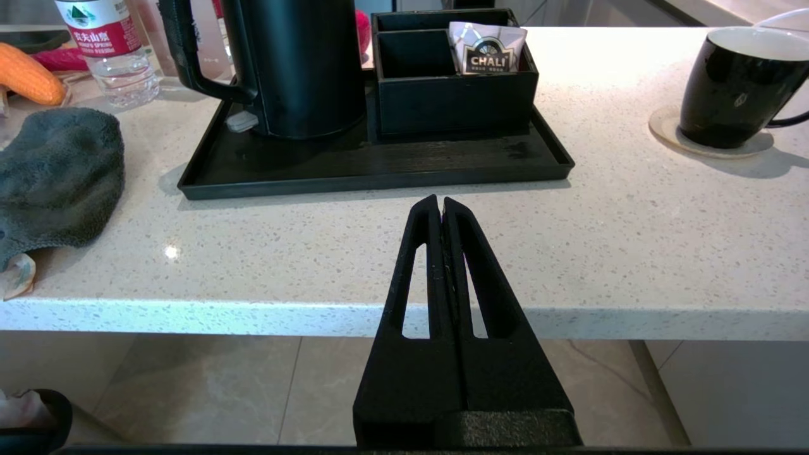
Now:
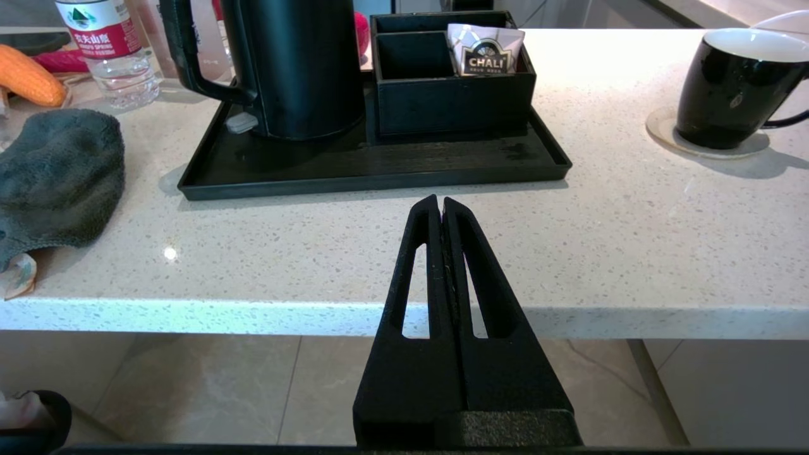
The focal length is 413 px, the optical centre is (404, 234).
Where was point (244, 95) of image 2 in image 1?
[244, 93]
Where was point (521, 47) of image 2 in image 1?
[523, 45]
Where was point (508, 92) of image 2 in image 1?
[510, 91]
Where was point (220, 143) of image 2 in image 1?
[221, 142]
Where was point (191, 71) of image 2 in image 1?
[191, 70]
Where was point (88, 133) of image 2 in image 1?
[88, 132]
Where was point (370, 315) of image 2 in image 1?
[370, 315]
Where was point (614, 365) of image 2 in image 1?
[615, 364]
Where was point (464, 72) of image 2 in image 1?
[466, 71]
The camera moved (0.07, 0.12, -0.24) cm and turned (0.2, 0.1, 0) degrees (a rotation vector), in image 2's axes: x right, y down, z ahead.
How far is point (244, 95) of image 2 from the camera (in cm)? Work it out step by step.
Match in image 1: (244, 93)
Lens distortion: small
Without the rotation = (244, 93) rotated by (-0.2, -0.1, 0) degrees = (243, 95)
Parallax in x = 243 - 244 = -1 px, too small to triangulate
Depth by eye ≈ 40.3 cm
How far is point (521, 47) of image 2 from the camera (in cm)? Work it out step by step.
Match in image 1: (523, 45)
Lens distortion: small
Without the rotation = (523, 45) rotated by (-0.2, -0.1, 0) degrees = (522, 47)
Parallax in x = 522 - 521 = 1 px, too small to triangulate
Depth by eye ≈ 44.8 cm
